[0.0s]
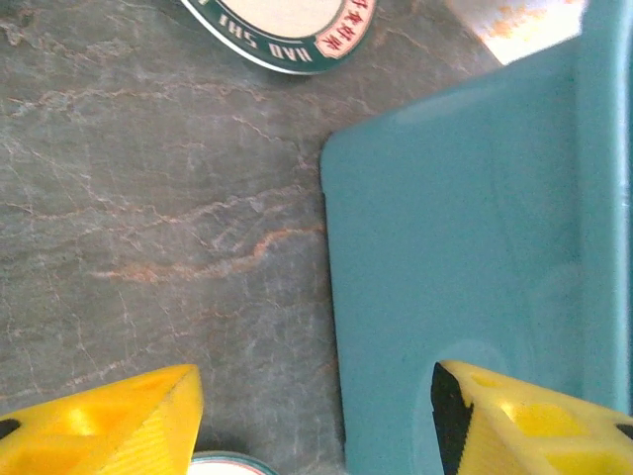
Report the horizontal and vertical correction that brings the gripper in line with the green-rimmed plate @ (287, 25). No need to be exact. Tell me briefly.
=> It needs 21 mm to the left and 87 mm up.
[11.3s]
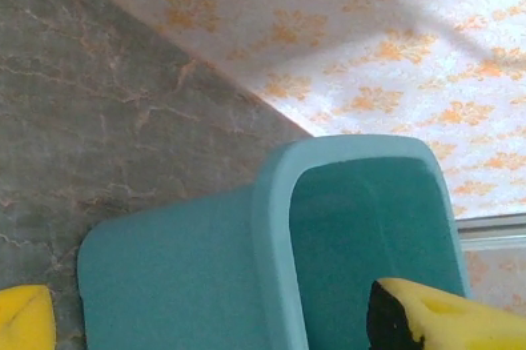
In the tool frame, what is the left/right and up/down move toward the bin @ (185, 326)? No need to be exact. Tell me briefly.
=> About 13 mm to the left and 138 mm down.
